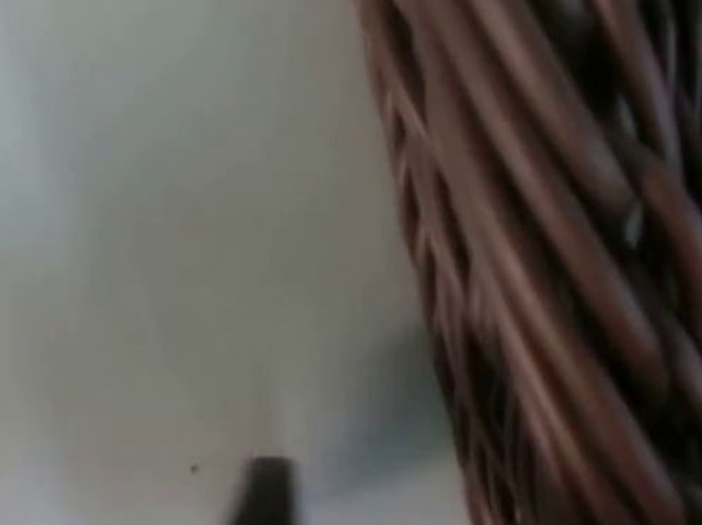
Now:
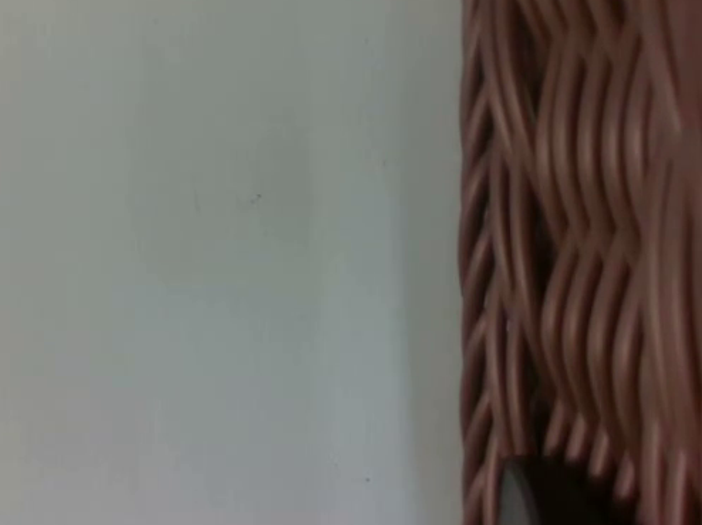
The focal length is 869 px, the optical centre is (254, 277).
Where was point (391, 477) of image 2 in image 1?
out of view
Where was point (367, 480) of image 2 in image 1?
out of view
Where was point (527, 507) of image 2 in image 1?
on the gripper
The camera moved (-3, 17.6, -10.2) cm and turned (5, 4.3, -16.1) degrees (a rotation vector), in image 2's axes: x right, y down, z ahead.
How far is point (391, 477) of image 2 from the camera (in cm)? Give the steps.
Same point in image 1: out of view, so can't triangulate
Depth ≈ 26.8 cm
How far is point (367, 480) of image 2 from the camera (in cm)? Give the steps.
Same point in image 1: out of view, so can't triangulate
Depth ≈ 26.5 cm
